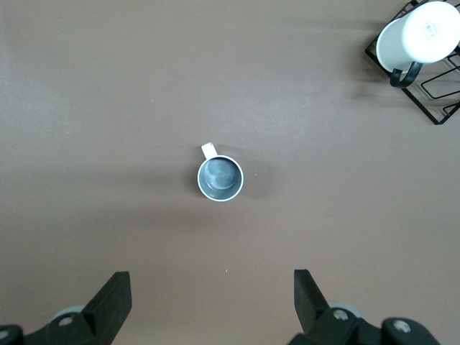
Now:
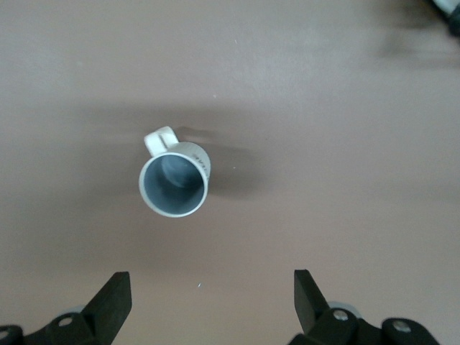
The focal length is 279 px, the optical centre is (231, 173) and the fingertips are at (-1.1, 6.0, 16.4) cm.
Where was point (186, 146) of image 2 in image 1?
[226, 155]
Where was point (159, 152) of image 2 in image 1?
[211, 155]
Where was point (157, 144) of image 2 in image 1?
[209, 150]
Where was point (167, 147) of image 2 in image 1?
[216, 153]
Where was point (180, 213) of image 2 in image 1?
[221, 199]
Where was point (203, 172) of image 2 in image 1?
[241, 168]
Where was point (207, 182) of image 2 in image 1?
[243, 177]
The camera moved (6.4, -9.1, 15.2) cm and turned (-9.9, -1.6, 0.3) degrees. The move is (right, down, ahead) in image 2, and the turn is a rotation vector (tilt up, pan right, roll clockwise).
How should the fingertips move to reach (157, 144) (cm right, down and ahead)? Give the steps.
In image 1: (209, 150)
Lens distortion: small
With the camera's turn undone = (209, 150) rotated by (9.9, 1.6, -0.3) degrees = (216, 100)
Parallax in x = 216 − 157 = 59 px
Pixels from centre = 216 − 231 = -15 px
Depth = (focal length × move right − pixels from centre × move ahead) ÷ parallax = (279 × 6.4 − (-15) × 15.2) ÷ 59 = (1785.6 − (-228)) ÷ 59 = 2013.6 ÷ 59 = 34.1 cm
Right of the camera = (x − centre x) × depth ÷ focal length = (157 − 231) × 34.1 ÷ 279 = -9.0 cm
Down from the camera = (y − centre y) × depth ÷ focal length = (144 − 173) × 34.1 ÷ 279 = -3.5 cm
Offset = (right, down, depth) − fingertips = (-9.0, -3.5, 34.1) − (-1.1, 6.0, 16.4) = (-7.9, -9.5, 17.7) cm
Between the fingers? no
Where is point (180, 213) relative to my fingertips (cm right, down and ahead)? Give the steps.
In image 1: (221, 199)
Lens distortion: small
With the camera's turn undone = (221, 199) rotated by (9.9, 1.6, -0.3) degrees = (229, 151)
Parallax in y = 151 − 213 = -62 px
Pixels from centre = 151 − 173 = -22 px
Depth = (focal length × move down − pixels from centre × move ahead) ÷ parallax = (279 × (-9.1) − (-22) × 15.2) ÷ (-62) = (-2538.9 − (-334.4)) ÷ (-62) = -2204.5 ÷ (-62) = 35.6 cm
Right of the camera = (x − centre x) × depth ÷ focal length = (180 − 231) × 35.6 ÷ 279 = -6.5 cm
Down from the camera = (y − centre y) × depth ÷ focal length = (213 − 173) × 35.6 ÷ 279 = 5.1 cm
Offset = (right, down, depth) − fingertips = (-6.5, 5.1, 35.6) − (-1.1, 6.0, 16.4) = (-5.4, -0.9, 19.2) cm
Between the fingers? no
